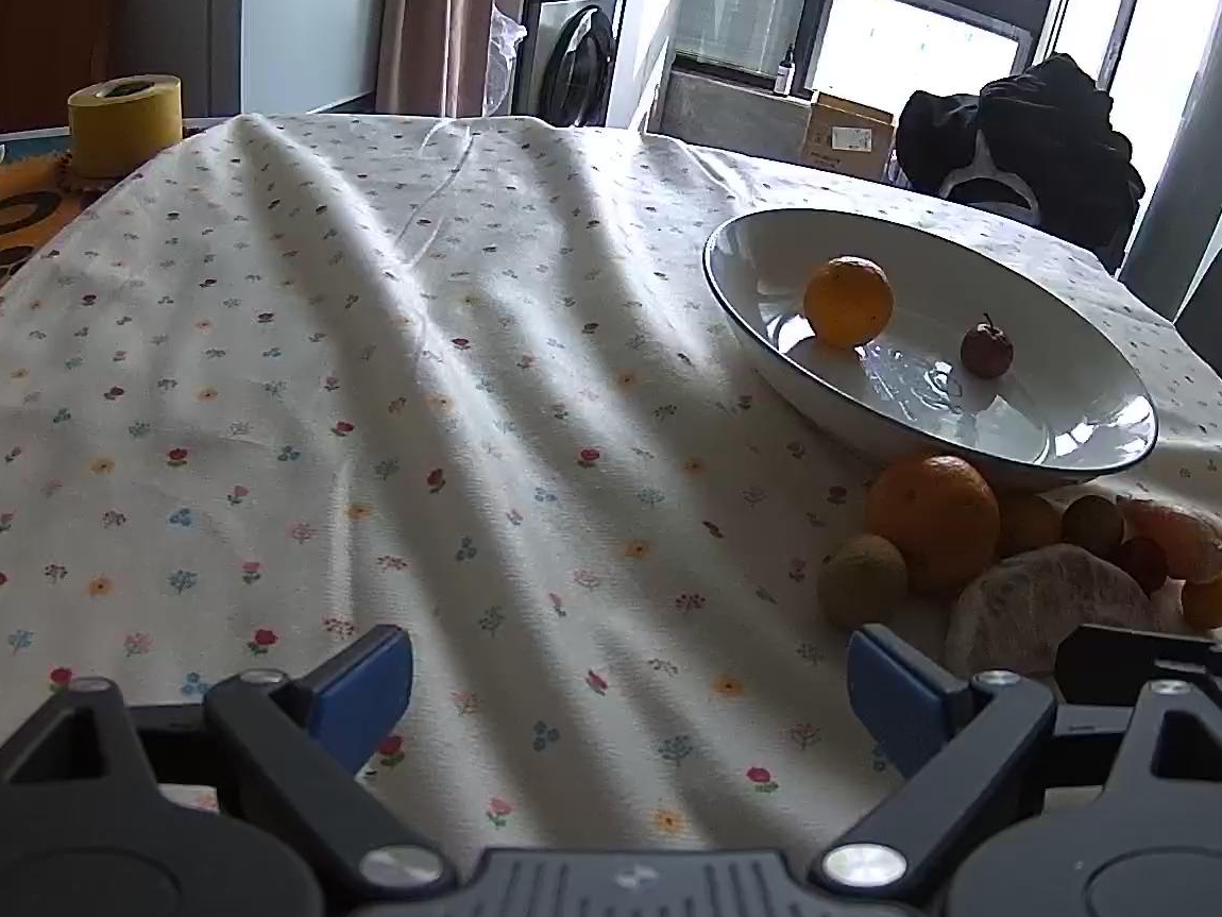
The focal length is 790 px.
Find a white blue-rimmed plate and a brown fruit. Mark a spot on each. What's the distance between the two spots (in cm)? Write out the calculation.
White blue-rimmed plate: pixel (1069, 412), depth ≈ 31.1 cm
Brown fruit: pixel (863, 580), depth ≈ 20.3 cm
Difference in the image plane ≈ 14.1 cm
Depth difference = 31.1 - 20.3 = 10.8 cm
Straight-line distance = √(difference in the image plane² + depth difference²) = √(14.1² + 10.8²) = 17.8 cm
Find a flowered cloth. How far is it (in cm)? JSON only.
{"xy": [325, 378], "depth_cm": 25.9}
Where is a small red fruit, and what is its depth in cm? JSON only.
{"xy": [987, 350], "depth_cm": 33.0}
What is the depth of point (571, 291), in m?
0.340
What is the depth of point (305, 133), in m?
0.466
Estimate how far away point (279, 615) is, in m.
0.182
